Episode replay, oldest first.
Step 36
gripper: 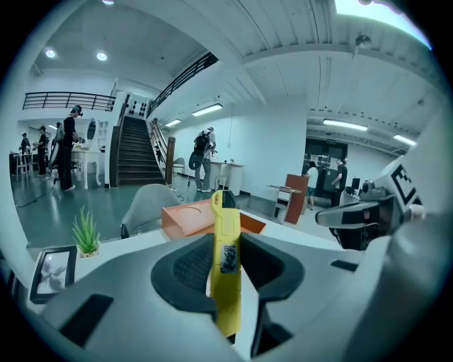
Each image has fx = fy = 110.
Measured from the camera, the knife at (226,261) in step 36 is nine centimetres away.
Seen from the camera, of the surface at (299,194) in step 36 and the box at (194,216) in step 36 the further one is the surface at (299,194) in step 36.
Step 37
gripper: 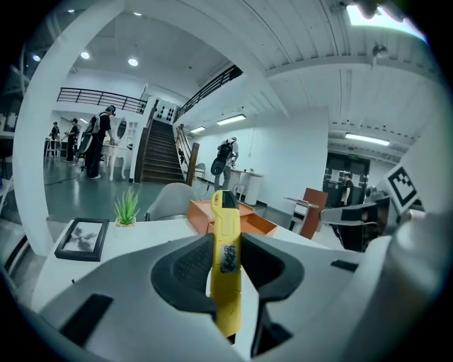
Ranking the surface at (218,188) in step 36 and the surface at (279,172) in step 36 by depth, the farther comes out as the surface at (218,188) in step 36.
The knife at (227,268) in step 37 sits eight centimetres from the camera.
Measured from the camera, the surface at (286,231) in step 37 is forty-six centimetres away.
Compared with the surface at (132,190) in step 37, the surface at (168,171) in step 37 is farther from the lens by one hundred forty-three centimetres.
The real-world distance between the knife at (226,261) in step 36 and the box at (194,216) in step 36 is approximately twenty-five centimetres.
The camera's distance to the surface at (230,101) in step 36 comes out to two hundred seventy-nine centimetres.
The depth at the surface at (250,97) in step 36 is two hundred forty-three centimetres.
